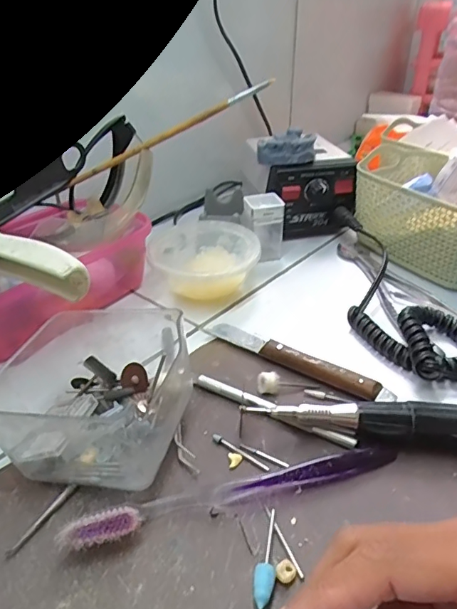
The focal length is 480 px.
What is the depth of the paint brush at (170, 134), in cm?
41.8
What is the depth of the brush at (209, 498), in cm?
26.6
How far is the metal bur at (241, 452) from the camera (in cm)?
29.5
